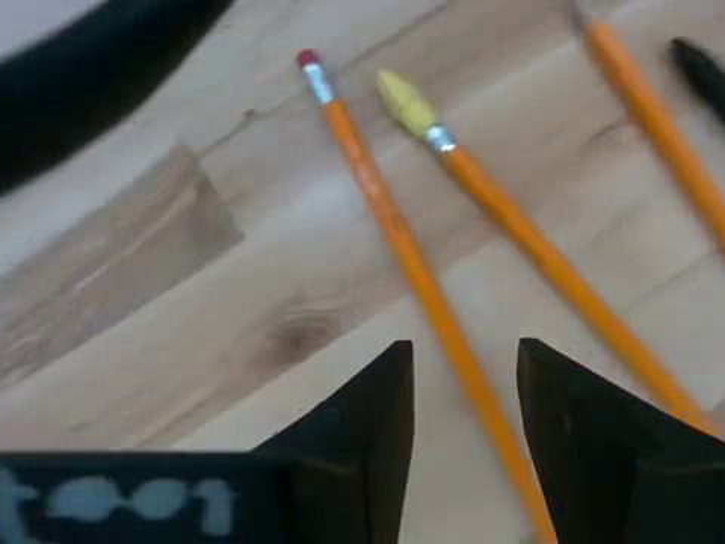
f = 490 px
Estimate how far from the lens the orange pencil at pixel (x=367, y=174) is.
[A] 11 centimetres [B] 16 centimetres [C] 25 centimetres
[B]
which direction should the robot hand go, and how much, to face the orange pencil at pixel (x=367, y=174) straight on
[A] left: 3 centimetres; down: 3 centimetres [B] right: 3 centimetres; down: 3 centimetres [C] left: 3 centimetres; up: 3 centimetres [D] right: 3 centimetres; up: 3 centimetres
[C]
